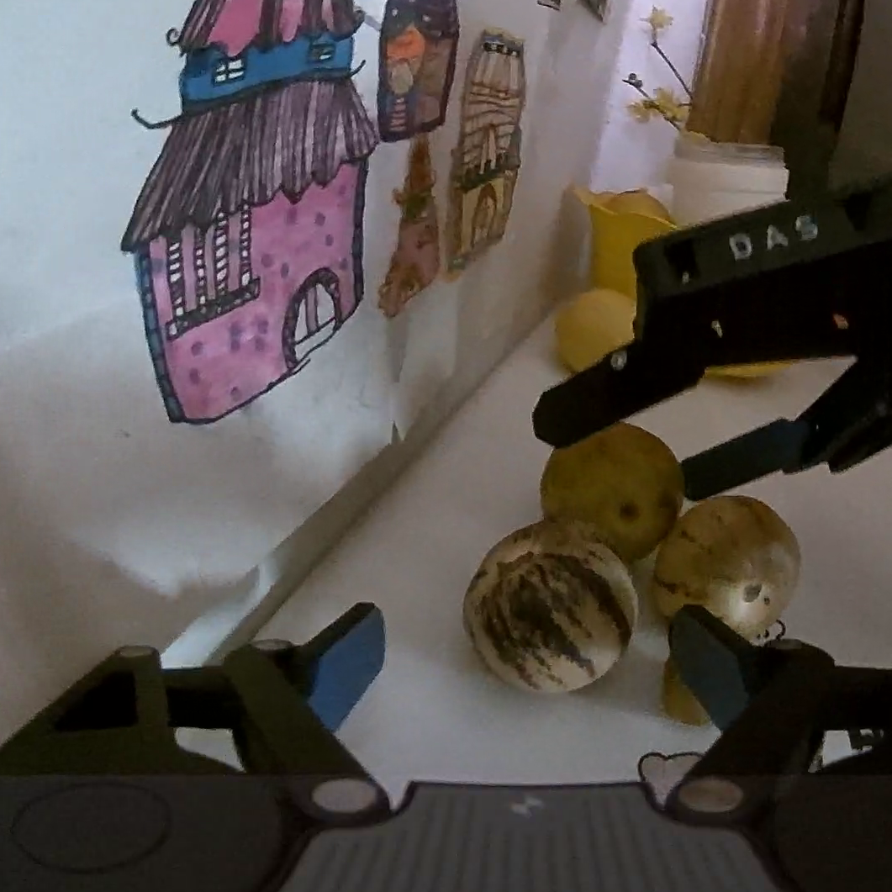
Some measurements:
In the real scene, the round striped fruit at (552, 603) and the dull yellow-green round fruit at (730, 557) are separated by 65 mm, point to point.
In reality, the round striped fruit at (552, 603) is 44 mm wide.
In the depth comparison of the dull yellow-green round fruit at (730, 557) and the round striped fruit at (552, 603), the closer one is the round striped fruit.
